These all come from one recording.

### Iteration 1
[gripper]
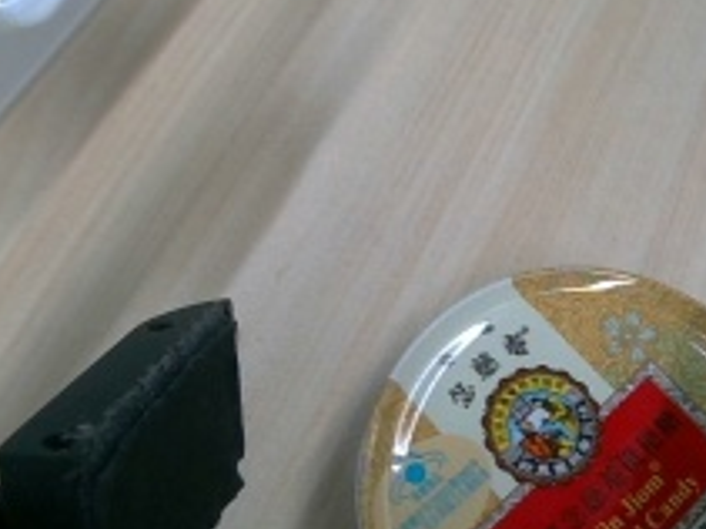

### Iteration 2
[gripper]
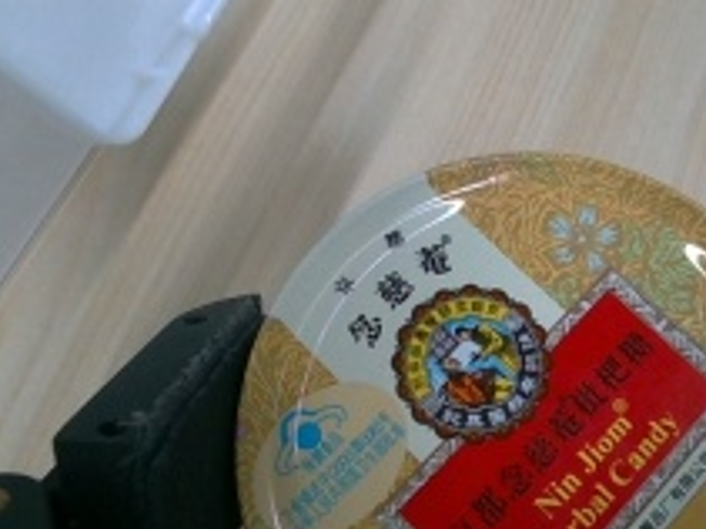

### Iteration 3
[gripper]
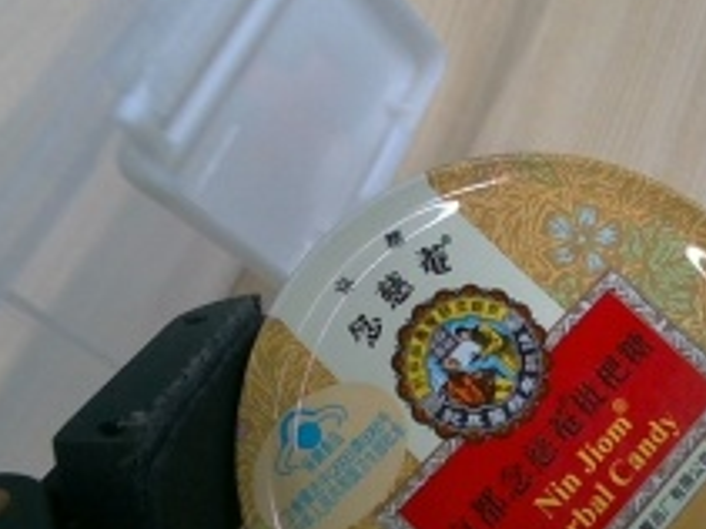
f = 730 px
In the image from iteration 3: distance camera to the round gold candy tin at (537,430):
7.6 cm
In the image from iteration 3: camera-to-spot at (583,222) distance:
8.1 cm
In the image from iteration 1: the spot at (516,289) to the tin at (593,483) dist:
3.3 cm
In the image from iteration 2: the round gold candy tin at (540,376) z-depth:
7.8 cm
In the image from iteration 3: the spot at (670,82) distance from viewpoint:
23.2 cm
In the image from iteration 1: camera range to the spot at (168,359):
8.2 cm
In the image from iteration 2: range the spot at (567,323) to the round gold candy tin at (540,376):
0.7 cm
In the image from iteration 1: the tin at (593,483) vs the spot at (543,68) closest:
the tin at (593,483)
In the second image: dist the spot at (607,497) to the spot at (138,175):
14.3 cm
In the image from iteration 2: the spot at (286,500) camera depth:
7.8 cm
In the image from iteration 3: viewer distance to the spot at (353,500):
7.7 cm
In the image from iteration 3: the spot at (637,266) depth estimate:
7.9 cm
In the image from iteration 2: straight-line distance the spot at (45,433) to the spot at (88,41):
8.4 cm
